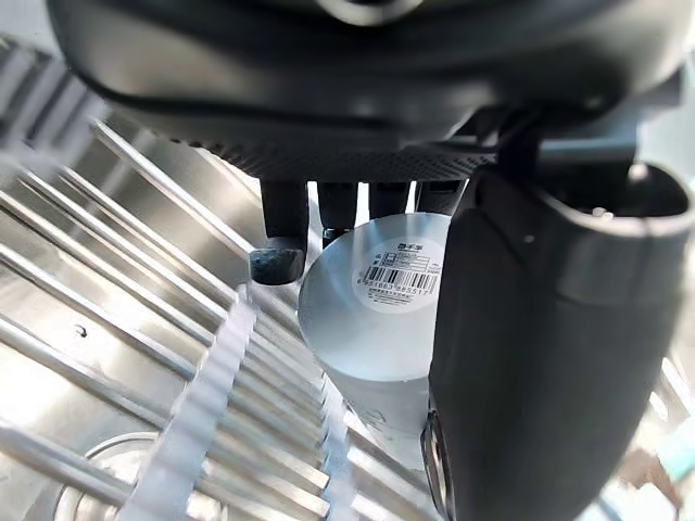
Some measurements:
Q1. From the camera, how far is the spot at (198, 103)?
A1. Roughly 48 millimetres.

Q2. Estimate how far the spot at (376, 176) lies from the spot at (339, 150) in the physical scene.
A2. Just about 20 millimetres.

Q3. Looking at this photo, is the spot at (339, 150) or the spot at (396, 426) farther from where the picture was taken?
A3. Probably the spot at (396, 426).

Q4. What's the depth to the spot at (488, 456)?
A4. That's 61 millimetres.

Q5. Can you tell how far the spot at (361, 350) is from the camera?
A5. Looks like 90 millimetres.

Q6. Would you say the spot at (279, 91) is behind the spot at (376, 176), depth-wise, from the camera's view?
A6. No

